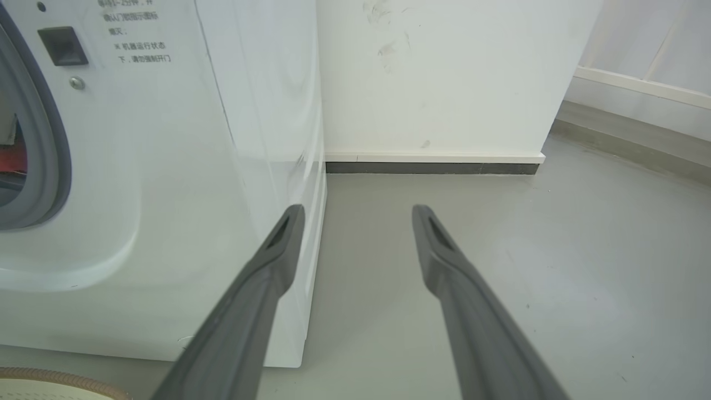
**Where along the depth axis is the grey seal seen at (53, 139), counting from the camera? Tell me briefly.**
Approximately 20.0 centimeters.

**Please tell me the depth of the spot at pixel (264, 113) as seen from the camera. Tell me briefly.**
Roughly 24.6 centimeters.

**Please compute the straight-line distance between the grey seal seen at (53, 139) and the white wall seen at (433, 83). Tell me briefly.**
Approximately 74.8 centimeters.

